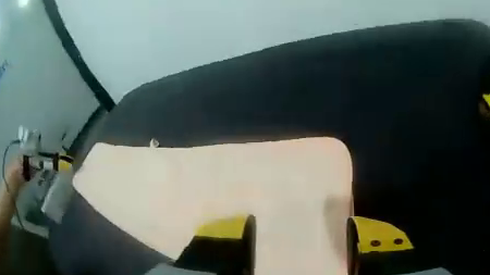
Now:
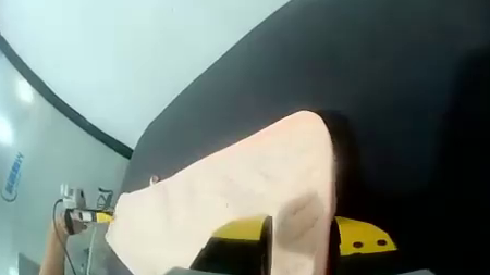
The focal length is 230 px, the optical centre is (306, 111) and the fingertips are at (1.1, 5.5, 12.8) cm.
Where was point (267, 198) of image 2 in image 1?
[315, 167]
